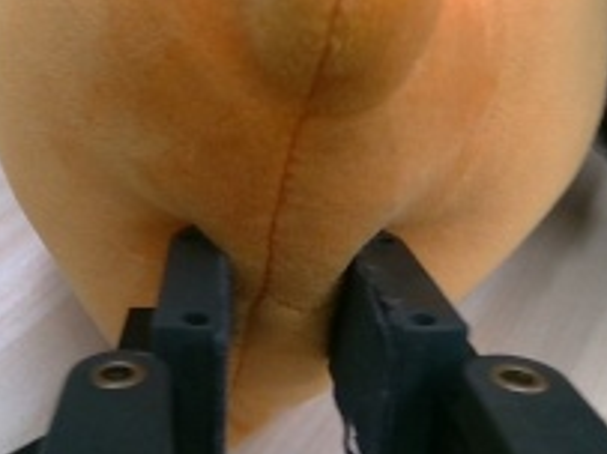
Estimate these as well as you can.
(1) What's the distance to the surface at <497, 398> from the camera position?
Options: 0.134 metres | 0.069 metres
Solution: 0.069 metres
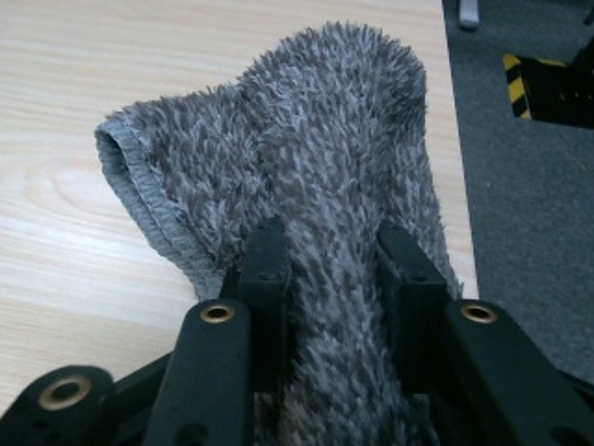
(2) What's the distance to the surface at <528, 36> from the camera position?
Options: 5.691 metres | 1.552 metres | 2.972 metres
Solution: 1.552 metres
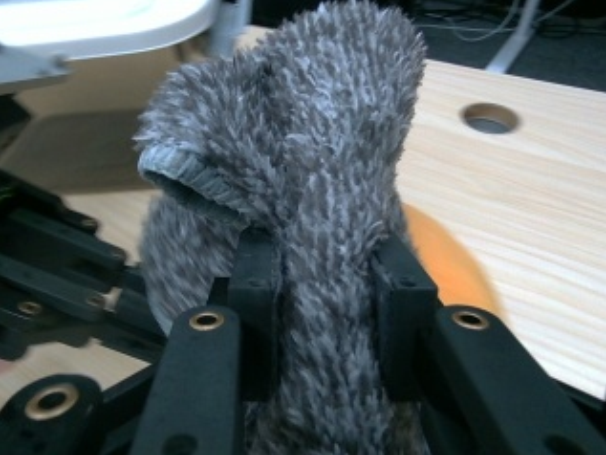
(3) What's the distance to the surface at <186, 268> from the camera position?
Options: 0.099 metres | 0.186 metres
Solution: 0.099 metres
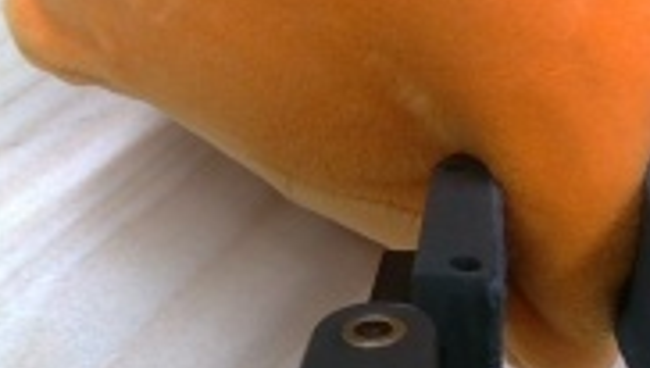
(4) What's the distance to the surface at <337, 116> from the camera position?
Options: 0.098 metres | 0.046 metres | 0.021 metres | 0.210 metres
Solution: 0.098 metres
